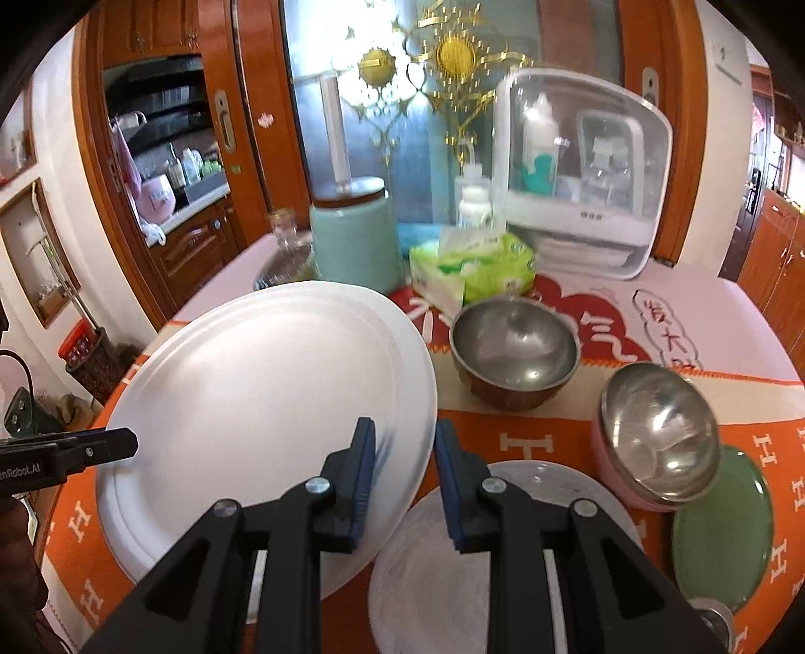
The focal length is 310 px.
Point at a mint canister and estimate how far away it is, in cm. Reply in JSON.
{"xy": [356, 241], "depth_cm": 32.8}
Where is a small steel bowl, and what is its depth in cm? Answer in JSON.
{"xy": [515, 350], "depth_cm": 25.9}
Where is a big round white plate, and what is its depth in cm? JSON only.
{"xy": [239, 409], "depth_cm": 15.1}
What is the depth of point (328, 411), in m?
0.141
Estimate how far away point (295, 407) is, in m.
0.147
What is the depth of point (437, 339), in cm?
32.4
